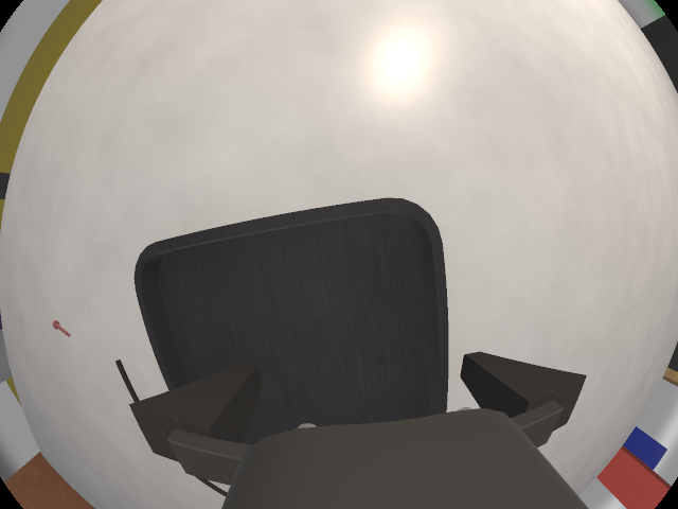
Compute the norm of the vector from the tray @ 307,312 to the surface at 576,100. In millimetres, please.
About 231 mm

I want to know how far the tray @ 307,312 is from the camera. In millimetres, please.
About 105 mm

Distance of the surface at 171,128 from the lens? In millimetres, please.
About 99 mm

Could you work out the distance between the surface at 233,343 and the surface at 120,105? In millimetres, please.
About 161 mm

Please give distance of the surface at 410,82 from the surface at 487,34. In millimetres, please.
About 80 mm

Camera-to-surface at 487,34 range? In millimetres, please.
About 95 mm

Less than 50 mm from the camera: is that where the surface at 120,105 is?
No

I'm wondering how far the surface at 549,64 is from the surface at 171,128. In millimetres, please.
About 246 mm

